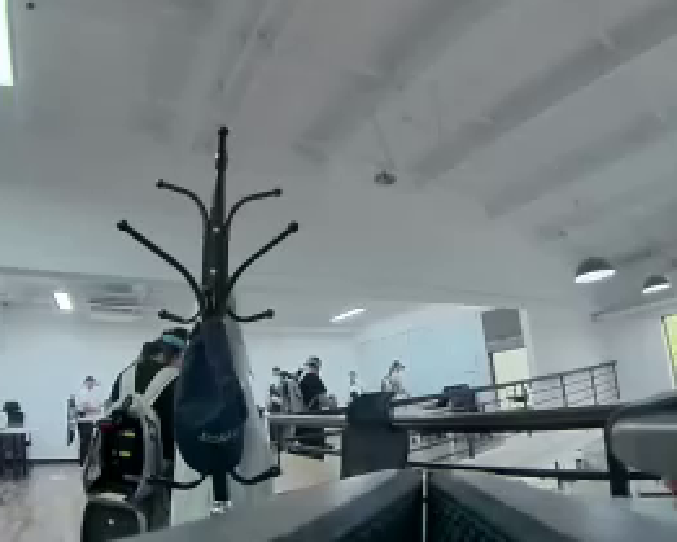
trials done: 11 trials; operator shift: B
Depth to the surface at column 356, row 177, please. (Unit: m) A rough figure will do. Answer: 4.3 metres
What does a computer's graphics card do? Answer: It processes and produces the images shown on the screen.
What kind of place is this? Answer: It is a large indoor room with white walls, like an office or workshop.
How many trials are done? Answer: 11 trials
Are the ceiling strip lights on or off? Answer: On
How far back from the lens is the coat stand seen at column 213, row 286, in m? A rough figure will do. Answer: 0.8 metres
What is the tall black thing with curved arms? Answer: It is a coat stand.
